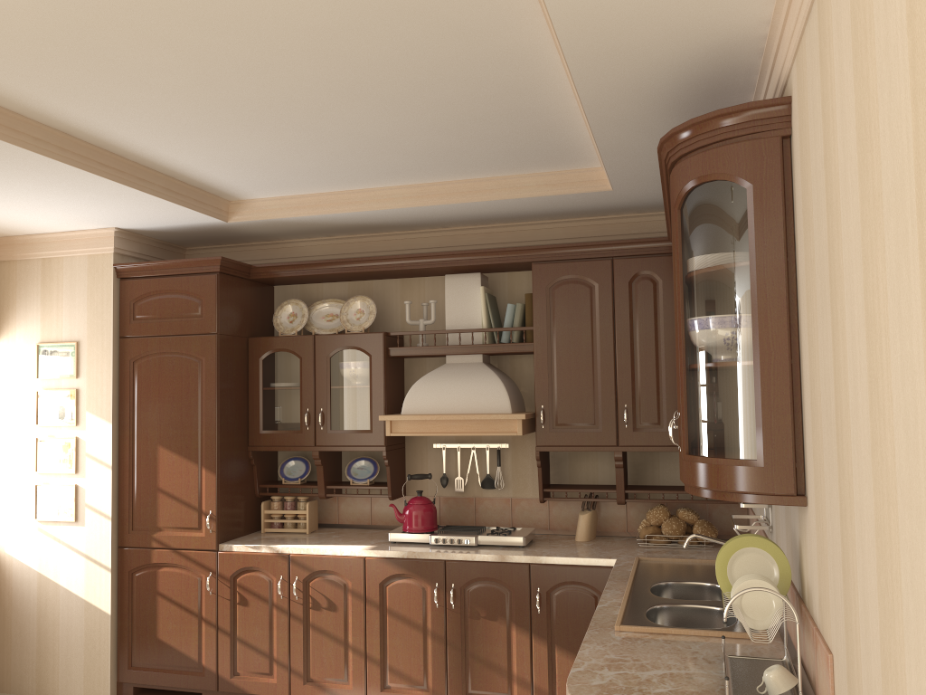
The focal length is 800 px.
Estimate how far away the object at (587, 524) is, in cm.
406.3
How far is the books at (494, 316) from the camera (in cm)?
426.5
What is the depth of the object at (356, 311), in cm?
439.4
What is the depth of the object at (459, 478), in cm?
436.3
